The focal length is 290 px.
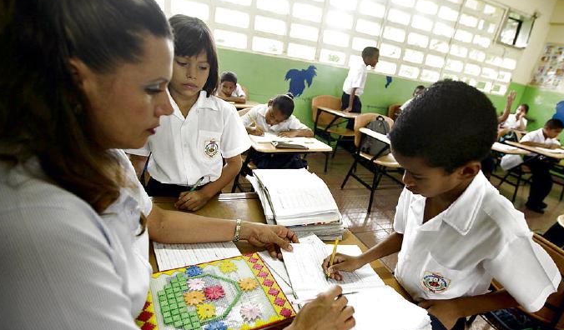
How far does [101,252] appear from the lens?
0.37m

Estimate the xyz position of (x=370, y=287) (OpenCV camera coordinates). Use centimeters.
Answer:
(25, 35, 87)

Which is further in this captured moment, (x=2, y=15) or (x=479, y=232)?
(x=479, y=232)

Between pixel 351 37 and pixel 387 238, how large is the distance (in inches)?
187

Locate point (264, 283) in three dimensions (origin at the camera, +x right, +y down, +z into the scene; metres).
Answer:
(-0.05, 0.31, 0.77)

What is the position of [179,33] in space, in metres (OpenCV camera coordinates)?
(-0.42, -0.54, 1.16)

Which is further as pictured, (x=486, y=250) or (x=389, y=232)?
(x=389, y=232)

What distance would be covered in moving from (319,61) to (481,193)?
4.57m

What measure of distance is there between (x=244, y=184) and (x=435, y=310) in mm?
2765

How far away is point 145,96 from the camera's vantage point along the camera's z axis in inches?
17.6

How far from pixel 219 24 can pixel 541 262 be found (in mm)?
4356

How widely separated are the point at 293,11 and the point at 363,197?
10.0ft

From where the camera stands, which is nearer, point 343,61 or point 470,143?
point 470,143

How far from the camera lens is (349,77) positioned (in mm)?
5034

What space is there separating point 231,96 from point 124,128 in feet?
12.6

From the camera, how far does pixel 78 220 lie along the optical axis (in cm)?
36

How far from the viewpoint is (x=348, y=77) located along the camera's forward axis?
509 cm

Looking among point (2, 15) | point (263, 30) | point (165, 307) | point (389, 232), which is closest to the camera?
point (2, 15)

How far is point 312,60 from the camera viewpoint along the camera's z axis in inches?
197

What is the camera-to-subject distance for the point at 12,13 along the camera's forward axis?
340mm

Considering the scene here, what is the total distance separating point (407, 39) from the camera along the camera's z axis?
5.56 m

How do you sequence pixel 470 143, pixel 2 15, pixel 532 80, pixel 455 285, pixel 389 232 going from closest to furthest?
pixel 2 15 < pixel 470 143 < pixel 455 285 < pixel 389 232 < pixel 532 80

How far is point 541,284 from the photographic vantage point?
856mm
